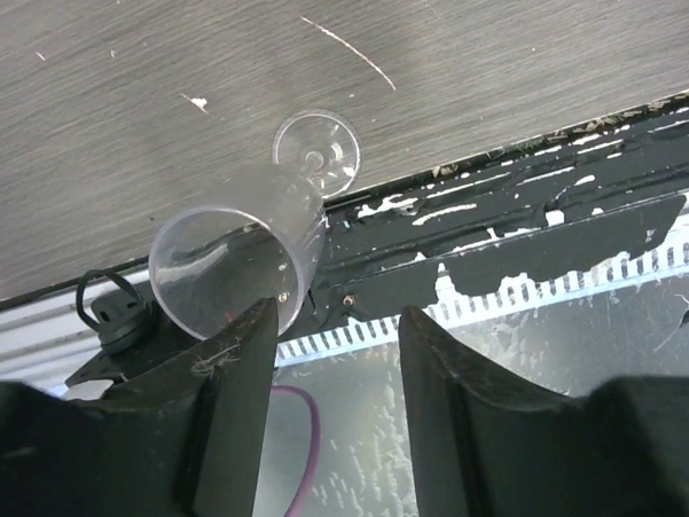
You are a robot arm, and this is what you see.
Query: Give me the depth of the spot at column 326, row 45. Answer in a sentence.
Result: It's roughly 30.9 cm from the lens.
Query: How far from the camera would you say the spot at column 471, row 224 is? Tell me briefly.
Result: Approximately 35.0 cm.
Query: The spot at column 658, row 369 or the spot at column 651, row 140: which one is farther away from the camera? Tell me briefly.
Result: The spot at column 658, row 369.
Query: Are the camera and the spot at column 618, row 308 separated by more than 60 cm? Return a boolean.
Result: False
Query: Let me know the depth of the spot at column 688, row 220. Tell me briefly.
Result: Depth: 33.2 cm.
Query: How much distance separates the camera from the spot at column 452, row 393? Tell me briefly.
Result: Estimated at 8.0 cm.
